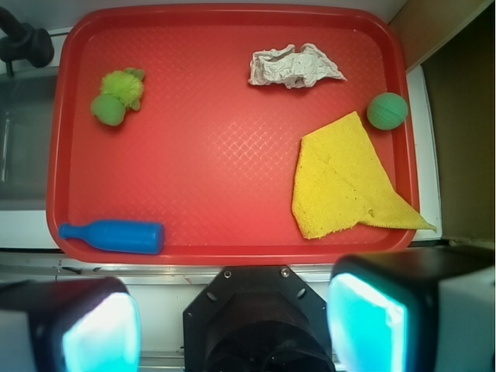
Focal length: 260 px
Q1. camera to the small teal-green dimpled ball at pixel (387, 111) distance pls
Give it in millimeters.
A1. 275 millimeters

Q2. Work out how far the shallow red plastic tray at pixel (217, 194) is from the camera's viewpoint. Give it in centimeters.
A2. 29.3 centimeters

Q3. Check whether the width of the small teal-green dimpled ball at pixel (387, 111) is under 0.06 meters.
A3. yes

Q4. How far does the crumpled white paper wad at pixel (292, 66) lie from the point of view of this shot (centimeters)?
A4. 29.4 centimeters

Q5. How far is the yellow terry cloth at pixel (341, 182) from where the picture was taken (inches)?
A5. 11.4 inches

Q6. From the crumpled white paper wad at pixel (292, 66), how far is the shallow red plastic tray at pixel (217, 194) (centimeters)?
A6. 17.3 centimeters

